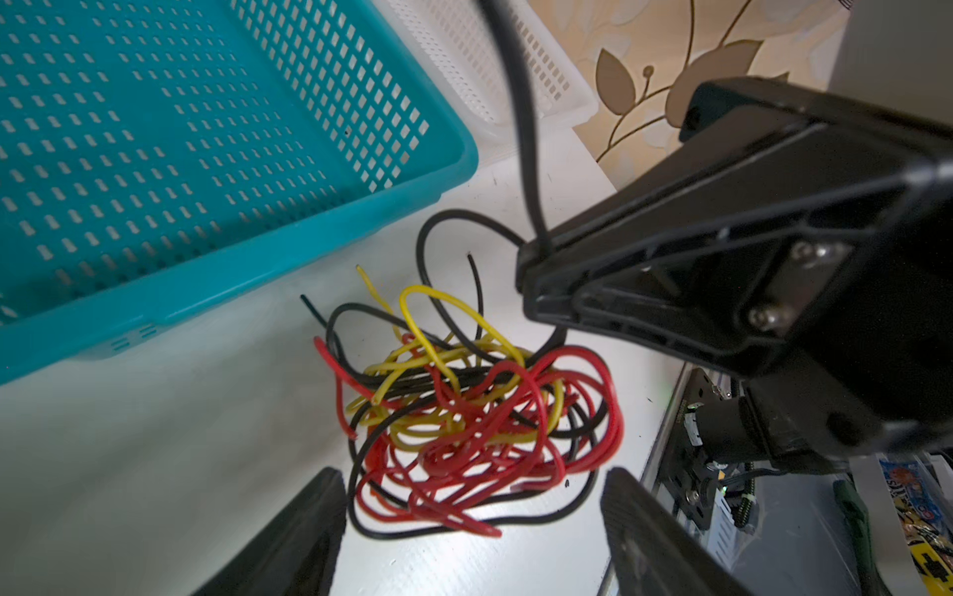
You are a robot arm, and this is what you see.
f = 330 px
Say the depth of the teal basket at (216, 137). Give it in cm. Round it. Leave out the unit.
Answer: 25
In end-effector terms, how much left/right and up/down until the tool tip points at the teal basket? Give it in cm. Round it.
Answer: left 19 / up 8
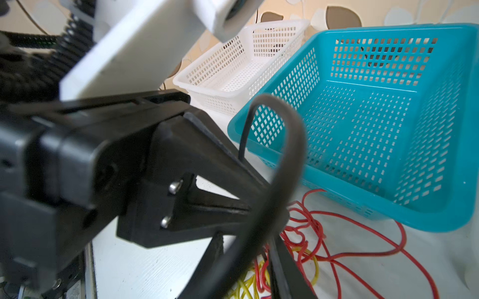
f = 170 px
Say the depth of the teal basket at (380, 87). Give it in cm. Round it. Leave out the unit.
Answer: 36
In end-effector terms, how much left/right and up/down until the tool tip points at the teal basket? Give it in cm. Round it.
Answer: right 30 / up 3
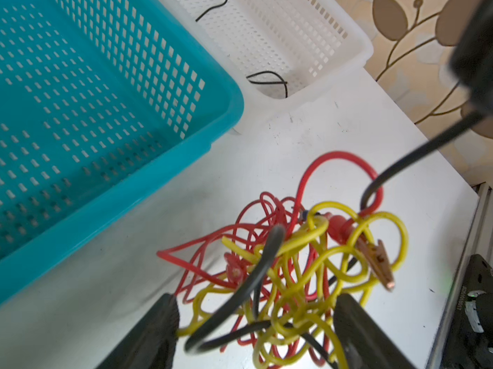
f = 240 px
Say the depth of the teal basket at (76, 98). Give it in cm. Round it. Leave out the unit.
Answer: 26
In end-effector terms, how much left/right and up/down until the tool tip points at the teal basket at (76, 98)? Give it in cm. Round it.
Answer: left 20 / up 4
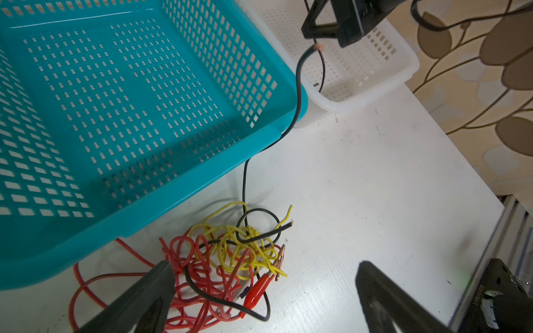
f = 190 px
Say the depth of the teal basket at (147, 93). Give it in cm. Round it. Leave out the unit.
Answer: 26
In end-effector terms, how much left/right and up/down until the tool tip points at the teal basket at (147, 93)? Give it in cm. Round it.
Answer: left 16 / up 6
